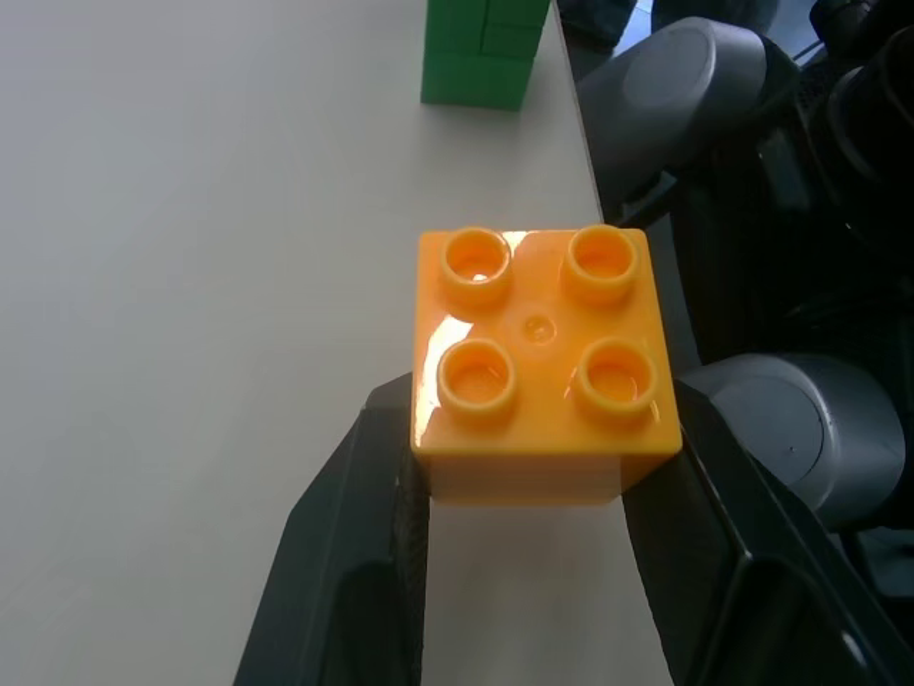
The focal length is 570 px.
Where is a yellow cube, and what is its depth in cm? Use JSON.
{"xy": [544, 358], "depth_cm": 7.4}
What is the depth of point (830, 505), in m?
0.241
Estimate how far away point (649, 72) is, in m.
0.351
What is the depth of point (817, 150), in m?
0.269
